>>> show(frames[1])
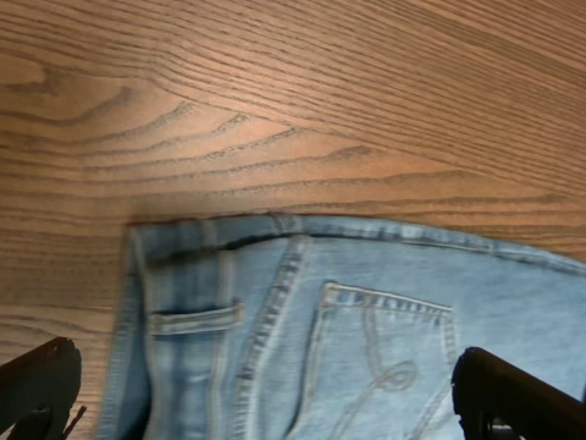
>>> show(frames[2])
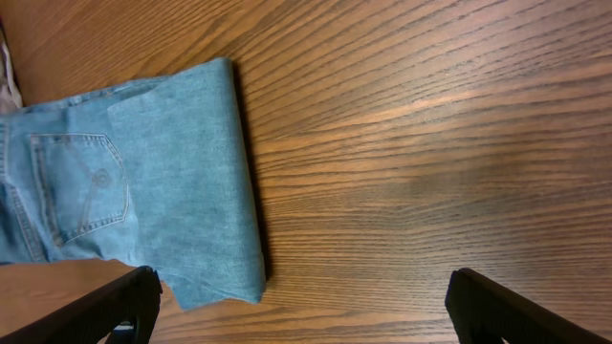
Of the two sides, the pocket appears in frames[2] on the left.
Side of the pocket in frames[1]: right.
